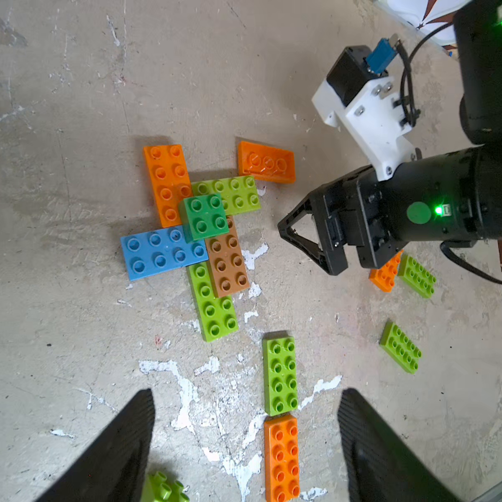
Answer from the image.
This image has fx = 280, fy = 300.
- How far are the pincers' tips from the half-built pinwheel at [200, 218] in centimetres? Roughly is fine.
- about 15 centimeters
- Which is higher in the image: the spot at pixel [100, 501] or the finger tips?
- the finger tips
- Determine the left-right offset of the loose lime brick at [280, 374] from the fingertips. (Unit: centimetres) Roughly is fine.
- right by 3 centimeters
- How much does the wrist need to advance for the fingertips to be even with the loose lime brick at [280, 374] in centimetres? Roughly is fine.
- about 13 centimeters
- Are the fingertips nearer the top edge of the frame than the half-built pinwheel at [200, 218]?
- no
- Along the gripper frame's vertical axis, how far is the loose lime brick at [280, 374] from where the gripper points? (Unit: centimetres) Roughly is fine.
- down by 14 centimeters
